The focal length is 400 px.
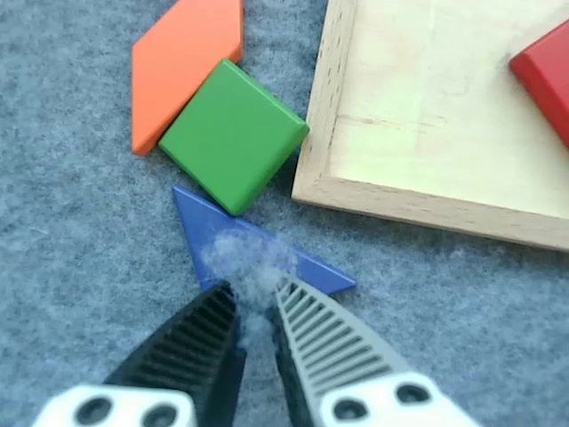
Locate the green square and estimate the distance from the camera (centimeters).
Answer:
(232, 133), 12.0 centimeters

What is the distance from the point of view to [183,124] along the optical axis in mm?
125

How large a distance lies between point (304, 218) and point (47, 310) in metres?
0.089

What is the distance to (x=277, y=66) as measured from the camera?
135mm

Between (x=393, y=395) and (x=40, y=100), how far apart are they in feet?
0.457

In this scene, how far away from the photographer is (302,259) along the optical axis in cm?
12.2

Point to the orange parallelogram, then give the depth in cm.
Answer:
[181,66], 12.7 cm

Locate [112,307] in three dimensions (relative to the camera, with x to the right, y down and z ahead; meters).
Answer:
(-0.056, 0.030, 0.131)

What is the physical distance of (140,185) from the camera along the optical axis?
5.25 inches

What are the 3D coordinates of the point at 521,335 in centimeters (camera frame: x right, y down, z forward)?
(7.5, 3.8, 12.7)

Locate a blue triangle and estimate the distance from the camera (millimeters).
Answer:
[199,219], 124 millimeters

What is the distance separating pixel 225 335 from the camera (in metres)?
0.099

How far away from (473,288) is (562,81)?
0.068 m

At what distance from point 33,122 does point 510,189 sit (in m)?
0.157

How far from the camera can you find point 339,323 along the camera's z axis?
96 mm

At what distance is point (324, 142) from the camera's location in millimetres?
127

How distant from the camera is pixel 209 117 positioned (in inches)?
4.82
